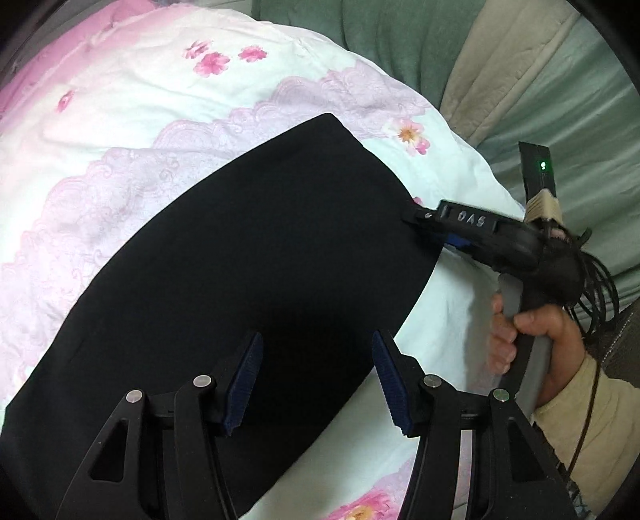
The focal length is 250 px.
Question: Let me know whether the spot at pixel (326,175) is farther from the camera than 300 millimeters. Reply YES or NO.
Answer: NO.

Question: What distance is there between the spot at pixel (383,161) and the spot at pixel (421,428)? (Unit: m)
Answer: I'd say 0.238 meters.

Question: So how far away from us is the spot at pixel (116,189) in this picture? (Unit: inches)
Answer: Looks like 6.0 inches.

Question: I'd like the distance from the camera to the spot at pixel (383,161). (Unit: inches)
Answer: About 9.1 inches.

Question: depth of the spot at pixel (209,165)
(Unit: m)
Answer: Close to 0.184 meters.

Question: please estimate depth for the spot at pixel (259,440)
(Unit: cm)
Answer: Looks like 13.4 centimeters.

